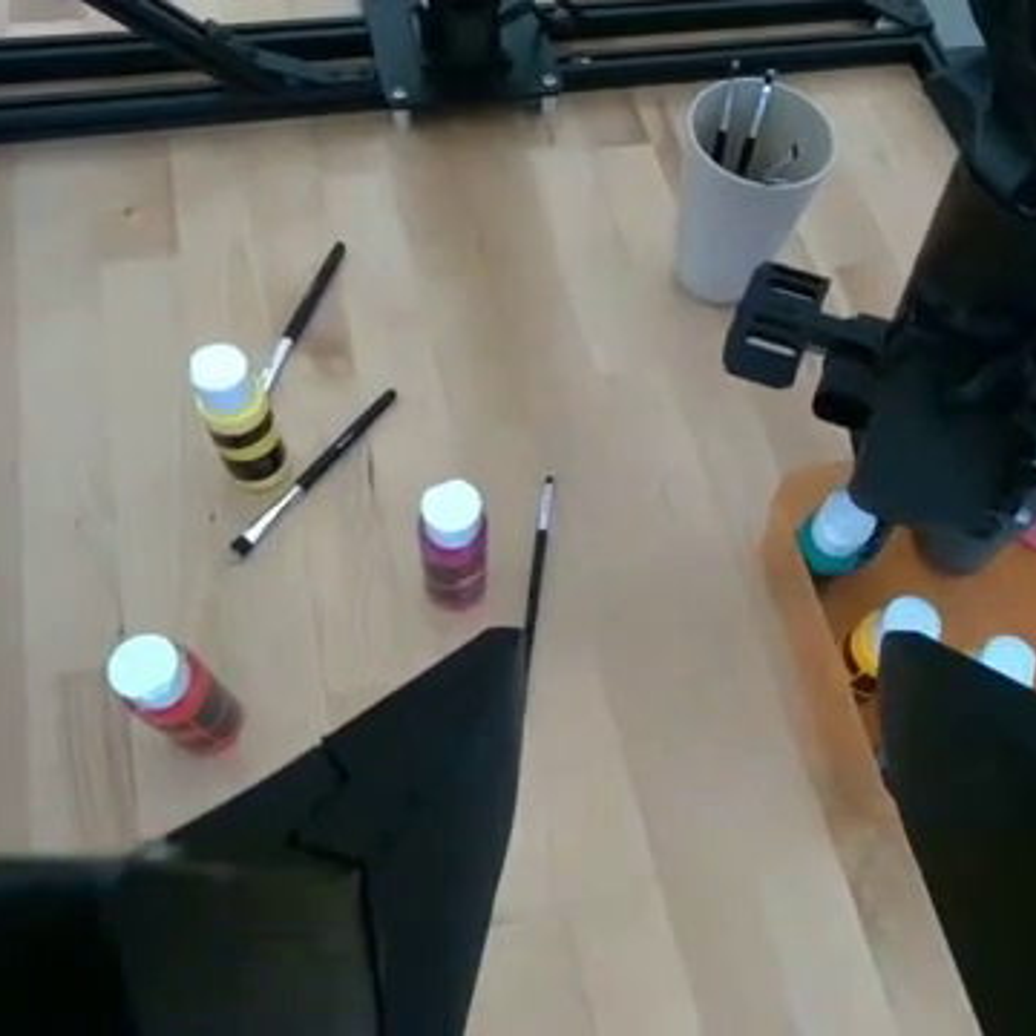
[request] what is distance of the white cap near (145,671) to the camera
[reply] 377 mm, roughly.
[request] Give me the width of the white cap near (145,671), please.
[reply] Somewhere near 33 mm.
